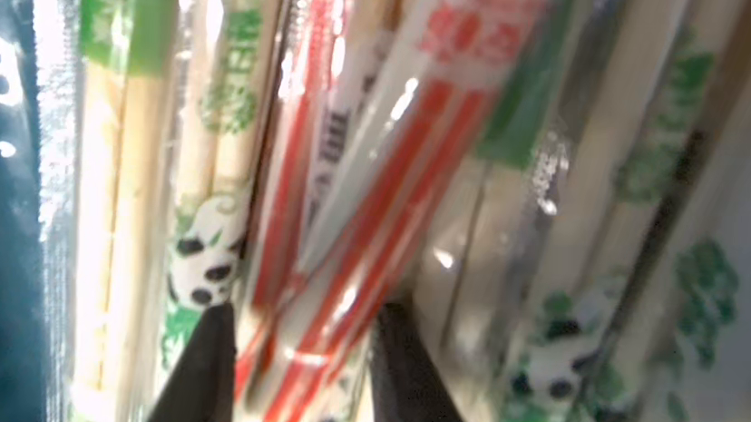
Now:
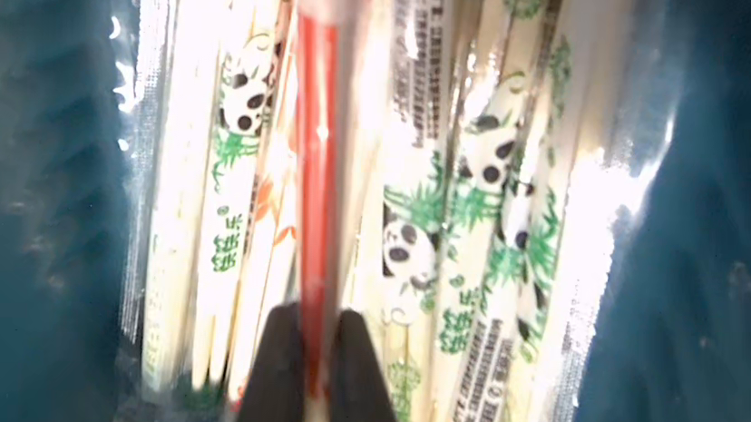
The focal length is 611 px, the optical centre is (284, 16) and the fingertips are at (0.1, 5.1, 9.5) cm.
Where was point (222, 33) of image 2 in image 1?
[158, 184]
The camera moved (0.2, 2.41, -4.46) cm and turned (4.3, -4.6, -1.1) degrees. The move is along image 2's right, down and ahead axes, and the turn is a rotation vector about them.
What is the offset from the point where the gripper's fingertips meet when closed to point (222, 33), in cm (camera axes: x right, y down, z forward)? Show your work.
In image 1: (158, 184)
Lens distortion: small
Without the rotation = (158, 184) rotated by (-4.3, 4.6, 1.1) degrees = (202, 230)
Disparity in y = 230 - 33 = 197 px
Pixels from centre = 230 - 16 = 214 px
Depth = (focal length * move down - pixels from centre * move ahead) / disparity = (611 * 2.41 - 214 * (-4.46)) / 197 = (1472.51 - (-954.44)) / 197 = 2426.95 / 197 = 12.3 cm
Right of the camera = (x - centre x) * depth / focal length = (222 - 284) * 12.3 / 611 = -1.2 cm
Down from the camera = (y - centre y) * depth / focal length = (33 - 16) * 12.3 / 611 = 0.3 cm
Offset = (right, down, depth) - fingertips = (-1.2, 0.3, 12.3) - (0.1, 5.1, 9.5) = (-1.3, -4.8, 2.8) cm
Between the fingers? no
